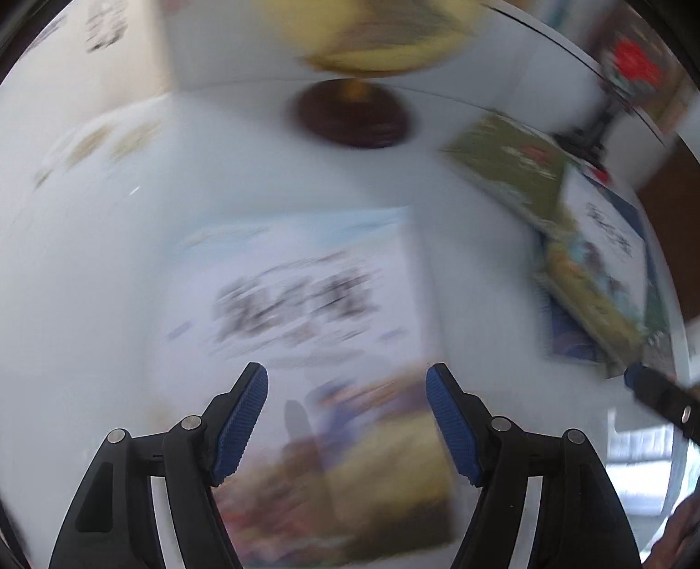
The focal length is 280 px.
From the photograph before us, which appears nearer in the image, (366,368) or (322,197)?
(366,368)

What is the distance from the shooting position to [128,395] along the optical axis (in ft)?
0.411

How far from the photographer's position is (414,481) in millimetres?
129

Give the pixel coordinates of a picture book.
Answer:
[320,355]

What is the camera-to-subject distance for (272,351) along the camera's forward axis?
154 mm

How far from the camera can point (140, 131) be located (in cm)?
23.4

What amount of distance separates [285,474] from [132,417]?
0.336 ft

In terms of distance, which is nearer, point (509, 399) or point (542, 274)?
point (509, 399)

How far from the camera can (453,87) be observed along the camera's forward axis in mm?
311

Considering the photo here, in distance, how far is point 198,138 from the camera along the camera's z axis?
9.05 inches

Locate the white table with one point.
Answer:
(74,309)

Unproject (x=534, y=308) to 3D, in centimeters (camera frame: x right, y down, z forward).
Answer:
(15.1, 1.9, 19.4)

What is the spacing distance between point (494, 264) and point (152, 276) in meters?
0.260

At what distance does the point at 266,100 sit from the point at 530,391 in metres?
0.390

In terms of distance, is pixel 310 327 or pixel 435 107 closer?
pixel 310 327

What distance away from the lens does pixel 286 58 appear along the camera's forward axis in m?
0.268

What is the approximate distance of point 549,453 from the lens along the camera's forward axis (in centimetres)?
5.6

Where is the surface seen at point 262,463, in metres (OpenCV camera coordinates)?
(-0.047, 0.097, 0.125)

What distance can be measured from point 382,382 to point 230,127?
0.276m
